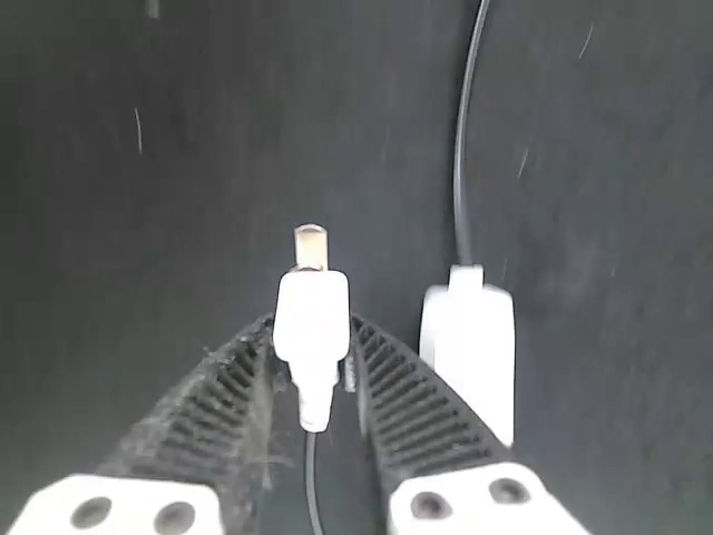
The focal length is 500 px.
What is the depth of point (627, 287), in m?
0.204
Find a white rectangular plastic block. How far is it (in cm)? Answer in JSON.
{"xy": [468, 347], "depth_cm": 17.6}
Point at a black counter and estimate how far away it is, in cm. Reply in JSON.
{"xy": [134, 166], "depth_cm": 15.7}
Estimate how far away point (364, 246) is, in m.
0.177
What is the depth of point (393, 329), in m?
0.185
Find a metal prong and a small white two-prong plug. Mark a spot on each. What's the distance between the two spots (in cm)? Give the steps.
Metal prong: at (310, 246), depth: about 11.9 cm
Small white two-prong plug: at (312, 307), depth: about 11.5 cm
Offset across the image: about 1.4 cm
Depth offset = 11.9 - 11.5 = 0.4 cm
Straight-line distance = sqrt(offset across the image^2 + depth offset^2) = sqrt(1.4^2 + 0.4^2) = 1.5 cm
